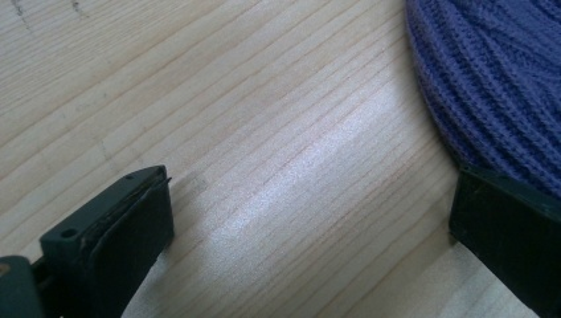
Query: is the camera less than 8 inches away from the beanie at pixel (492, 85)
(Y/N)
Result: Y
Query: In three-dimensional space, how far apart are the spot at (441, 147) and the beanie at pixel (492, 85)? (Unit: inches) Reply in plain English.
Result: Roughly 1 inch in a straight line.
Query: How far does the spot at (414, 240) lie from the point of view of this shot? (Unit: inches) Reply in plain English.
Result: Roughly 4 inches from the viewpoint.
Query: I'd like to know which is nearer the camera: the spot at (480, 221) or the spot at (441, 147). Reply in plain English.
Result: Should be the spot at (480, 221).
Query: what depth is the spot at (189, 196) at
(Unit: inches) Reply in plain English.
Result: Maybe 4 inches.
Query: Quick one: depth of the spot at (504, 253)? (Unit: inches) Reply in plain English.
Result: The spot at (504, 253) sits about 3 inches away.
